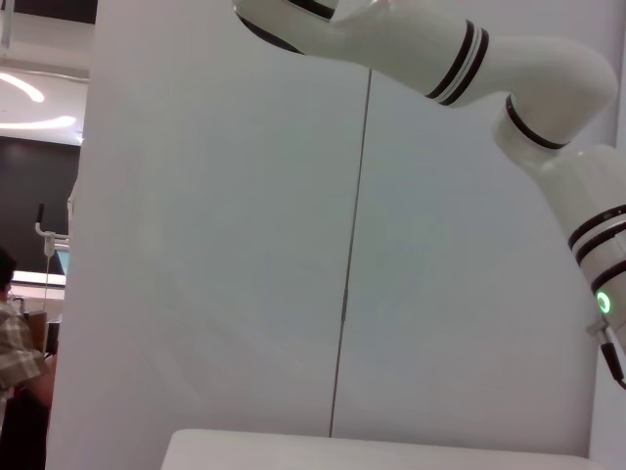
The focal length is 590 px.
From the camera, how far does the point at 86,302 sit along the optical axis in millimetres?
811

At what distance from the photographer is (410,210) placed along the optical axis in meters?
0.856

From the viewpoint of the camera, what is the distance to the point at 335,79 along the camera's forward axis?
845 millimetres

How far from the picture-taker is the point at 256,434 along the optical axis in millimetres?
813

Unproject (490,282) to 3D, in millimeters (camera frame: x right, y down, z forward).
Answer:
(250, 67, 871)

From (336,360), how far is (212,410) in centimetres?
18.5

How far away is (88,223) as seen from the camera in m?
0.812

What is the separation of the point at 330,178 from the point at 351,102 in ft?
0.373

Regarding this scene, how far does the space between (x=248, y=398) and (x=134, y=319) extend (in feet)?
0.628

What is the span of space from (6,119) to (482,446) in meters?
4.388

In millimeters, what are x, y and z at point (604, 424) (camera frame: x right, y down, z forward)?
(416, 274, 871)

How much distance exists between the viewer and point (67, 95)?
4.321m

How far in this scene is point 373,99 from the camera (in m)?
0.851

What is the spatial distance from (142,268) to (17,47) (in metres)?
3.838

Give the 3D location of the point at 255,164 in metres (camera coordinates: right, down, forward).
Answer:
(-0.090, -0.102, 0.832)

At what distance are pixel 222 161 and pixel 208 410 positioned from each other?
1.139 feet

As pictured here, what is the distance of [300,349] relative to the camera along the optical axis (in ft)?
2.749

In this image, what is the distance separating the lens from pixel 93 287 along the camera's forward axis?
0.811 m
